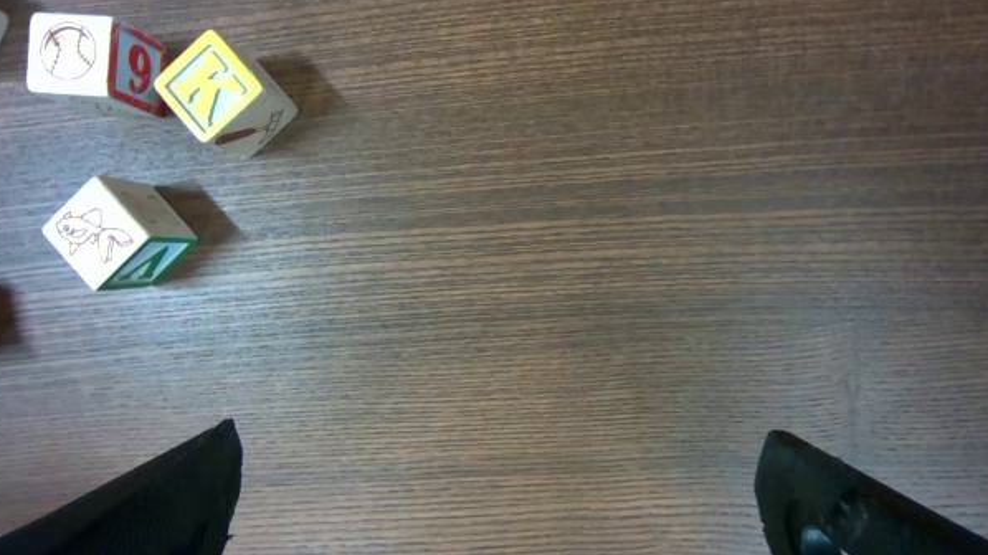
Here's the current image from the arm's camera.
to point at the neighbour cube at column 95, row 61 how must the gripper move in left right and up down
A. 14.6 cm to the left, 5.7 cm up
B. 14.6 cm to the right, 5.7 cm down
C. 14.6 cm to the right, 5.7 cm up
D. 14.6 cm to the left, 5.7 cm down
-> A
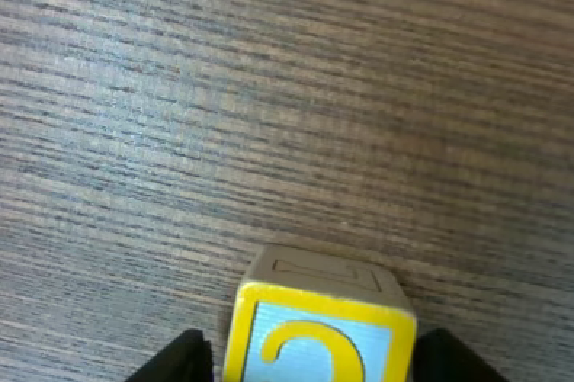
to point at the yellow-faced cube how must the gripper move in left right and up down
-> 0.1 cm to the right, 1.4 cm up
